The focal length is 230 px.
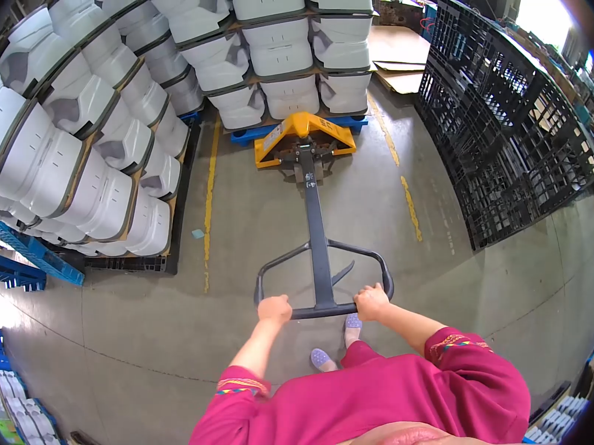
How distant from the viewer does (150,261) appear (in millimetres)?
1372

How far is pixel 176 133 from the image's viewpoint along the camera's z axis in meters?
1.420

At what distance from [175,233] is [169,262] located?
0.201 m

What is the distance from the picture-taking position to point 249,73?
1148 mm

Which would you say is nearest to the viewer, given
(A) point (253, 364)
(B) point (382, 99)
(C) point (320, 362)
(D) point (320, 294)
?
(A) point (253, 364)

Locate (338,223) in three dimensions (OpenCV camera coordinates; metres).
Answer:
(0.254, 0.008, 1.375)

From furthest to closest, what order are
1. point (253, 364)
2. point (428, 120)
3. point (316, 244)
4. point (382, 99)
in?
1. point (382, 99)
2. point (428, 120)
3. point (316, 244)
4. point (253, 364)

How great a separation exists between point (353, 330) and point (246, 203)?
3.344 ft

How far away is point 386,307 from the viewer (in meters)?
0.491

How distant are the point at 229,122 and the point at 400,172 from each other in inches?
48.45

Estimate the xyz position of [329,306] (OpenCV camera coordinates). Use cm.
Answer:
(8.8, 22.4, 57.6)

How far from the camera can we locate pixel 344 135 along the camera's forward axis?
4.506ft

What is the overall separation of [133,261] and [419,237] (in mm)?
1985

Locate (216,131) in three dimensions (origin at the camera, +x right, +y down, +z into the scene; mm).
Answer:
(-673, -771, 1739)

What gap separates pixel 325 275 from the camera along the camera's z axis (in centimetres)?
62.9

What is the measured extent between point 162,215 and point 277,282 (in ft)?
2.697

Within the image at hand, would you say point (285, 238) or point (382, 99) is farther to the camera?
point (382, 99)

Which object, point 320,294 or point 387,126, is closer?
point 320,294

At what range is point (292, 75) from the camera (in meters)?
1.133

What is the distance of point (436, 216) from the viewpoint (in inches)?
51.82

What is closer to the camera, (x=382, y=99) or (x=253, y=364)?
(x=253, y=364)

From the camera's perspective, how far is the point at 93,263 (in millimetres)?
1302

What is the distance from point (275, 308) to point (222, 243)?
95.5 cm
